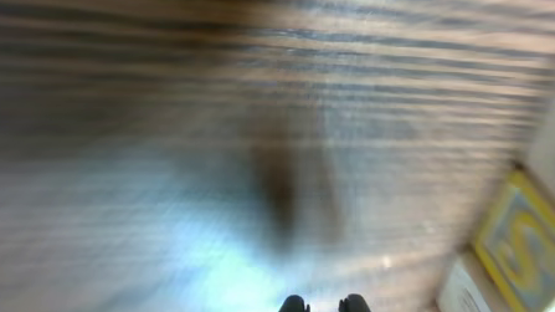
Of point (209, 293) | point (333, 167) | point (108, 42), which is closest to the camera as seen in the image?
point (108, 42)

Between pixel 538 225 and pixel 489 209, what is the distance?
15 mm

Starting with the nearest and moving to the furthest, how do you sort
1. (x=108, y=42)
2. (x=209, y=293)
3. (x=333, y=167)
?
(x=108, y=42) < (x=333, y=167) < (x=209, y=293)

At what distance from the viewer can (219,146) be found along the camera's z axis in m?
0.071

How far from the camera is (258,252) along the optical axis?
0.304ft

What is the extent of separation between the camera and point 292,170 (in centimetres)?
7.8

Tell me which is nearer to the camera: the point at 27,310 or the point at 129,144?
the point at 129,144

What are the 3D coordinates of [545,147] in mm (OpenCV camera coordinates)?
(57, -2, 80)

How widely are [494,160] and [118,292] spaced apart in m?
0.090

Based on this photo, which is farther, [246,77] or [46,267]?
[46,267]

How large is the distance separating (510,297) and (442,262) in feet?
0.069

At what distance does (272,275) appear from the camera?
0.327ft

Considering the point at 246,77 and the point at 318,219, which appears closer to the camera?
the point at 246,77

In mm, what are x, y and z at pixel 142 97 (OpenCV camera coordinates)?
(-20, -9, 63)

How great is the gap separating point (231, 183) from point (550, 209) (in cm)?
6.6

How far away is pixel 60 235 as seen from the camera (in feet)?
0.261

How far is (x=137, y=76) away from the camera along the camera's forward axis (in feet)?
0.200

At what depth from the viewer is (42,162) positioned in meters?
0.068

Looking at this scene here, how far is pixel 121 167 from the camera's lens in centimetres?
7.1

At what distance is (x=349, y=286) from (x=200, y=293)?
4.0 centimetres

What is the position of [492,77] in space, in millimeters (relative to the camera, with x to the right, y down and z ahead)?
(39, -14, 70)

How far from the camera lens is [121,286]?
0.093 m
